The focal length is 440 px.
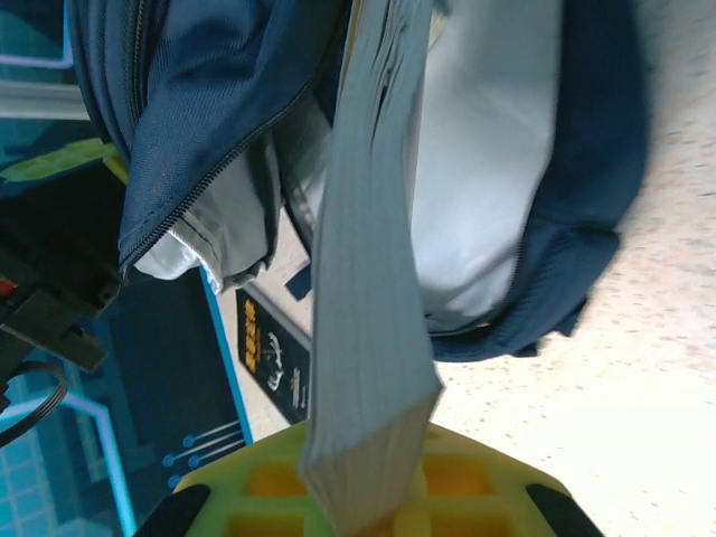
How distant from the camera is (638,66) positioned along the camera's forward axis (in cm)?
19.9

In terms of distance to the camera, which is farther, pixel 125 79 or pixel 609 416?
pixel 609 416

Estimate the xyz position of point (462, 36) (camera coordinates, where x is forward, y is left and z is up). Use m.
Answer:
(0.228, -0.054, 0.124)

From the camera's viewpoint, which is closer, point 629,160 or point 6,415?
point 629,160

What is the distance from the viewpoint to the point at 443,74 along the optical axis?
9.33 inches

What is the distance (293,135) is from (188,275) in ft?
1.856

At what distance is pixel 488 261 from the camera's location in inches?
9.63

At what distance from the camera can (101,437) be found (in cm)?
71.4

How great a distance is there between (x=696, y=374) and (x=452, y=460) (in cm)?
22.1

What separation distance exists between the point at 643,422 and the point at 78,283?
0.988 ft

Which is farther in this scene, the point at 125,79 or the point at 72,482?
the point at 72,482

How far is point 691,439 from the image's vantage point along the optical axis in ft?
0.754

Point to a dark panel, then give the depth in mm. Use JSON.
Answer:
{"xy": [275, 358], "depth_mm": 589}

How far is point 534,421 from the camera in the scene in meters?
0.305

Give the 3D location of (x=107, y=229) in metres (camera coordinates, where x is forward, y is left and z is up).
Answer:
(0.188, 0.109, 0.019)

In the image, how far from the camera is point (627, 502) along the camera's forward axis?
263mm

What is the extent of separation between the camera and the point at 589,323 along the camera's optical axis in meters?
0.263

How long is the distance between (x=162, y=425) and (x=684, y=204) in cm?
81.1
